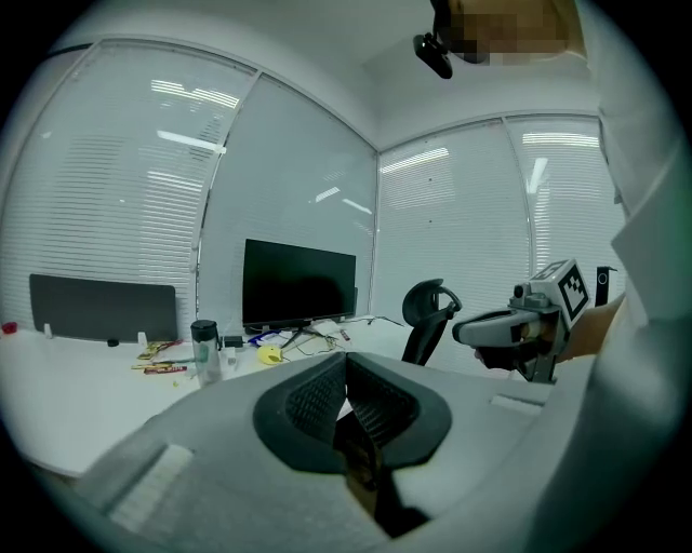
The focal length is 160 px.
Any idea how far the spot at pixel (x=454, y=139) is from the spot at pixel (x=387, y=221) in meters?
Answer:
0.924 m
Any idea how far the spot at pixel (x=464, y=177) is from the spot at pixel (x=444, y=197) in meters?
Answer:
0.211 m
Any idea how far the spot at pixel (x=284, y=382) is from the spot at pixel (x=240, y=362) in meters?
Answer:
0.622 m
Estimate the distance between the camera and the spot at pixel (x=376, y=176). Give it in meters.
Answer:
1.468 m
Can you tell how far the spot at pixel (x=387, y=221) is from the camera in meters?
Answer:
1.392 m
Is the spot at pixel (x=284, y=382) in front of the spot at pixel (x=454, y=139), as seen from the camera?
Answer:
Yes
